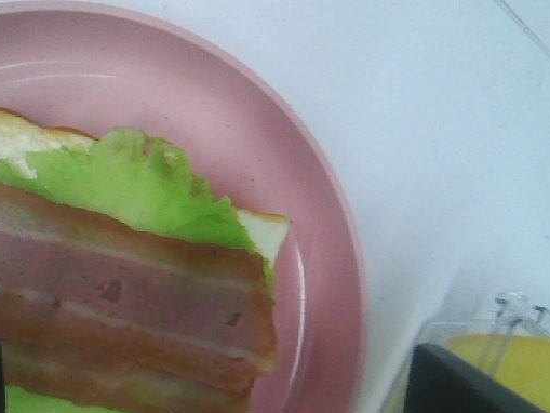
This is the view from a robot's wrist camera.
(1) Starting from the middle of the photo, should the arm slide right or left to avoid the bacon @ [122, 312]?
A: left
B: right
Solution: B
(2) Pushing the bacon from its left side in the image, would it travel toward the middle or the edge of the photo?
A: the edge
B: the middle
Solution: B
